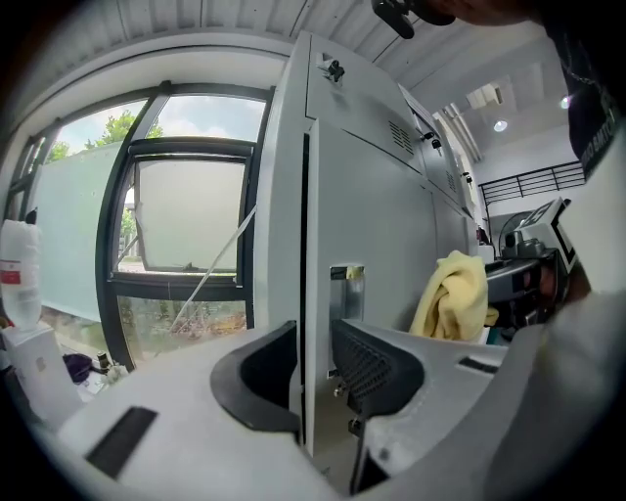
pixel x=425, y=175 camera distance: 0.264m
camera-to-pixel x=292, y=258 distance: 0.130m
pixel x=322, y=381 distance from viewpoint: 0.120m
